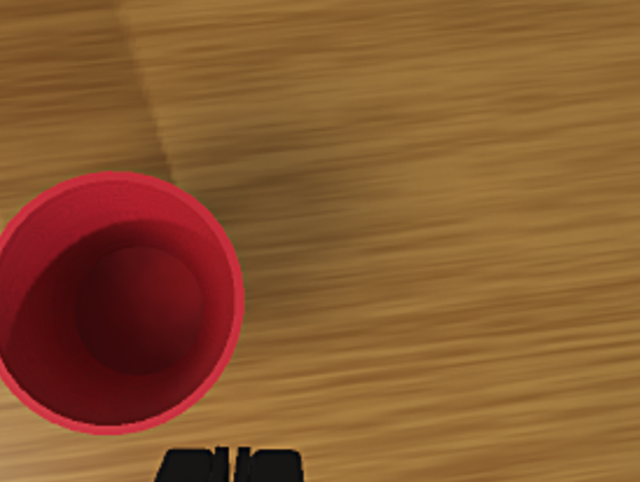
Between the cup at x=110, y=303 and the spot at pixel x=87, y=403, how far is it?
about 86 mm
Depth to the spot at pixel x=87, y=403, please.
about 386 mm
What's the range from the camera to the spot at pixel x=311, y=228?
about 480 mm
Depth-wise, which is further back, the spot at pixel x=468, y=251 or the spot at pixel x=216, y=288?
the spot at pixel x=468, y=251
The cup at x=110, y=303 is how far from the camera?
about 466 mm
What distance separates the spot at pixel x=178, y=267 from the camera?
about 469 mm
